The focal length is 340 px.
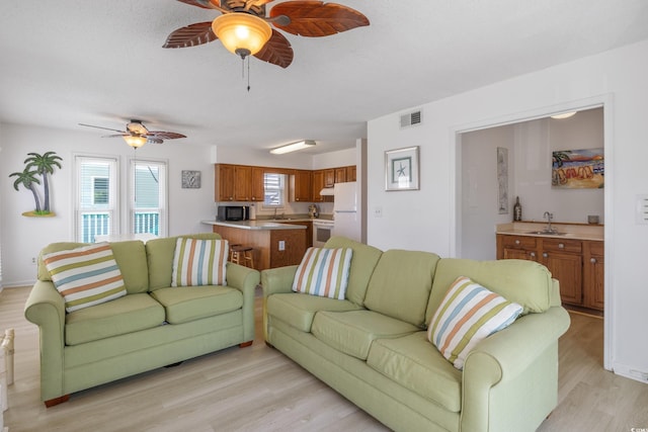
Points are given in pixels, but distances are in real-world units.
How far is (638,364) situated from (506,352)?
73.0 inches

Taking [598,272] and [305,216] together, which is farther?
[305,216]

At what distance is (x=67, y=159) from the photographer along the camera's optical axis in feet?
17.3

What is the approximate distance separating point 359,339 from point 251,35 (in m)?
1.69

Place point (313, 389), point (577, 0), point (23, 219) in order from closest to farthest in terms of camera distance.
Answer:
point (577, 0) < point (313, 389) < point (23, 219)

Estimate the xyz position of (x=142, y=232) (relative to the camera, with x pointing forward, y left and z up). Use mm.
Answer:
(6035, 3242, -289)

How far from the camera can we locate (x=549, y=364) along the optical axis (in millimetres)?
1876

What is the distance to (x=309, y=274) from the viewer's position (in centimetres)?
288

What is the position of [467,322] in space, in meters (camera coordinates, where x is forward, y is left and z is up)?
(1.72, -0.73, -0.54)

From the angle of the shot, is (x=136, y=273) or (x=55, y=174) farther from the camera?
(x=55, y=174)

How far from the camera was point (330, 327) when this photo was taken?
220 cm

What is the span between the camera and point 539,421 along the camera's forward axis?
1.81 metres

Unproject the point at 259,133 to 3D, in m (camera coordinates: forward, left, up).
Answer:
(5.43, 1.03, 1.33)

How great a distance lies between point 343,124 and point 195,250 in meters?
2.78

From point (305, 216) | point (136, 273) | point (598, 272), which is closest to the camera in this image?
point (136, 273)

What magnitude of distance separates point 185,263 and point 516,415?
8.72 ft

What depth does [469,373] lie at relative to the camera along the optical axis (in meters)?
1.45

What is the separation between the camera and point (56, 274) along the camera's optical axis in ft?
7.82

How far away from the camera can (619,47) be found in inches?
96.1

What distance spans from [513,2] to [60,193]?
245 inches

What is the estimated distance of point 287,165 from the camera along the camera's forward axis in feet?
24.9

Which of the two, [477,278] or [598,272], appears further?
[598,272]

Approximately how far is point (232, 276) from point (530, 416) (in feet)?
7.76
